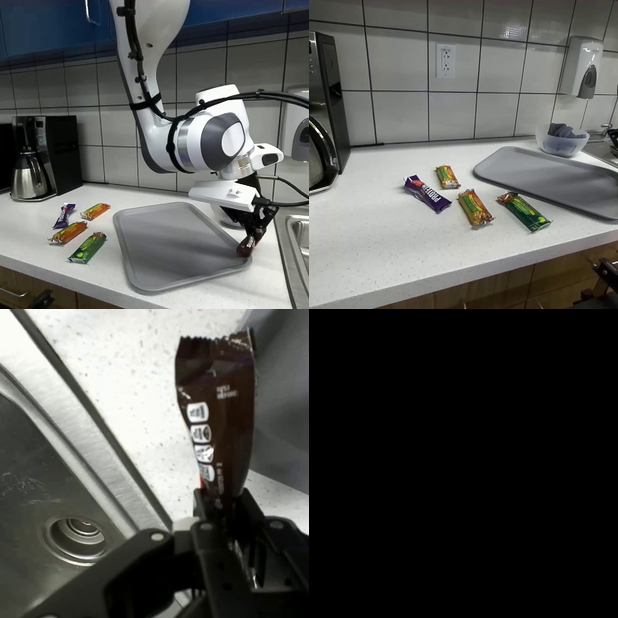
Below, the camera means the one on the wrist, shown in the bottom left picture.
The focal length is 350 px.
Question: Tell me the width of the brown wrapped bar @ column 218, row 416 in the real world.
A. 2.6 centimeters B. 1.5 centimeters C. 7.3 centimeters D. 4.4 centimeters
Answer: A.

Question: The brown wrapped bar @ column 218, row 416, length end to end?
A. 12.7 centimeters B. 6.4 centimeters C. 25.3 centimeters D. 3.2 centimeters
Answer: B.

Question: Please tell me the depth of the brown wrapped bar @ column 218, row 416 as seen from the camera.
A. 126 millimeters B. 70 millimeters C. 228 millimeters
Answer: A.

